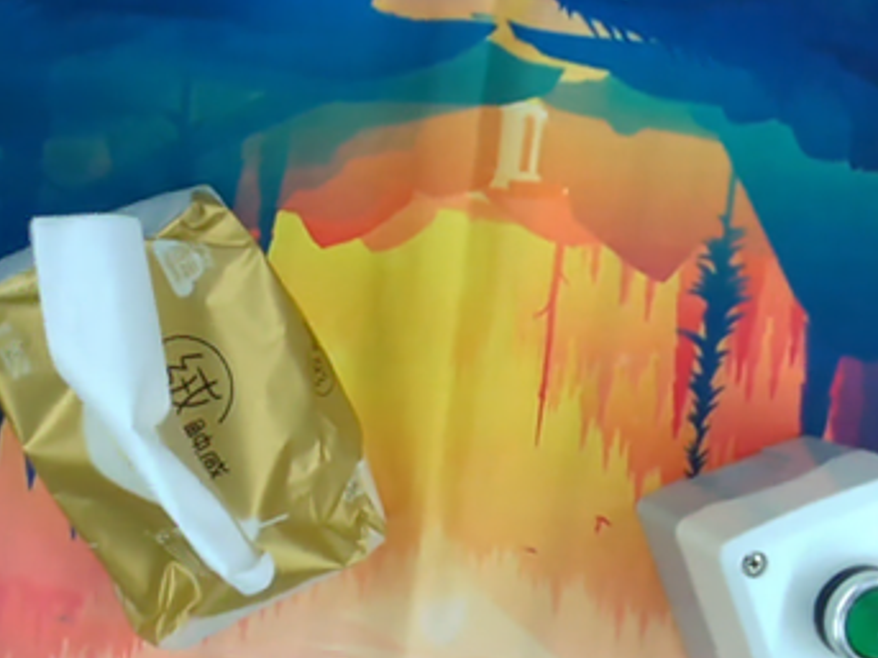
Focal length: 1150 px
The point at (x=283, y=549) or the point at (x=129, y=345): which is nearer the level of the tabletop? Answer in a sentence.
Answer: It's the point at (x=283, y=549).
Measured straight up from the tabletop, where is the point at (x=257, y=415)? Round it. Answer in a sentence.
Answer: It's 0.05 metres up.
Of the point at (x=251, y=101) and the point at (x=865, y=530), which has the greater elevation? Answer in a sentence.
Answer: It's the point at (x=865, y=530).
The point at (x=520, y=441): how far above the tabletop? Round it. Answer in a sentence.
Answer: Its height is 0.00 metres.
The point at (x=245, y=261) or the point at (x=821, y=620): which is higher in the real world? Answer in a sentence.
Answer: The point at (x=821, y=620) is higher.
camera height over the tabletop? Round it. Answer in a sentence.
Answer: The camera is at 0.40 metres.
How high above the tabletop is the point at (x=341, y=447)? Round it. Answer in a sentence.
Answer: It's 0.04 metres up.
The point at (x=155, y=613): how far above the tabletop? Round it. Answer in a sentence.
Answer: It's 0.03 metres up.
